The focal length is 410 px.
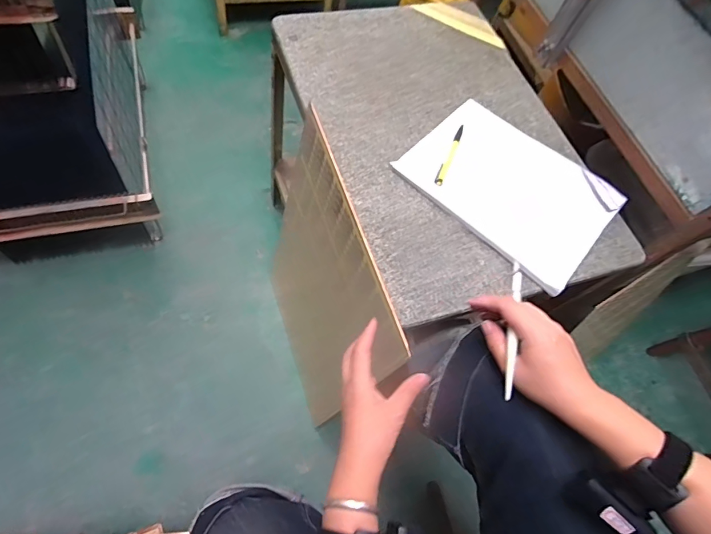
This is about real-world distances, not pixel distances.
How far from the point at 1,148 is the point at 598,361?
144.8 cm

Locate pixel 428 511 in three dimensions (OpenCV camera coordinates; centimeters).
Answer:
(14.9, 51.5, 83.5)

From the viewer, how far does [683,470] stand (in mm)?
333

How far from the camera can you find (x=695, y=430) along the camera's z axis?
1.054 metres

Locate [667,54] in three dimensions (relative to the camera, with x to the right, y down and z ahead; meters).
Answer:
(0.380, -0.259, 0.556)

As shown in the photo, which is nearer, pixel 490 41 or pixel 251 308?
pixel 490 41

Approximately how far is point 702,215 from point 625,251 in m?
0.089

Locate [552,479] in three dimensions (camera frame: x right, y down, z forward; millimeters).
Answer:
(191, 210, 404)

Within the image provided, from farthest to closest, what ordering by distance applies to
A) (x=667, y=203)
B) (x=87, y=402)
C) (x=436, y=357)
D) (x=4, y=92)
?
(x=87, y=402)
(x=4, y=92)
(x=667, y=203)
(x=436, y=357)

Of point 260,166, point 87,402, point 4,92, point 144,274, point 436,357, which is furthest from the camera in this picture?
point 260,166

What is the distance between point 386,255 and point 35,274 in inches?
34.92

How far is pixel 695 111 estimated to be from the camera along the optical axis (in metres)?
0.536

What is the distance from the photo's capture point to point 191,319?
93.2 cm

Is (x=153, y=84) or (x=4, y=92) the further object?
(x=153, y=84)

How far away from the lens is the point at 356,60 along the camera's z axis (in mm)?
704

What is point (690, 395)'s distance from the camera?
1055mm

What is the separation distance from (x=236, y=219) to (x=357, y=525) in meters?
0.855

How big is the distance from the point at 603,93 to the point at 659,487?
0.535m

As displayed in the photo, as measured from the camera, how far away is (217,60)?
1.346 meters

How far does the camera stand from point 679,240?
1.897 ft

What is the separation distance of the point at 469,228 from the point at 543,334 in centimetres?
21.4

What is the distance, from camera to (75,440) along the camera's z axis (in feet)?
2.526

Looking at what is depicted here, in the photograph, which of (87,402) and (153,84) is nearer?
(87,402)
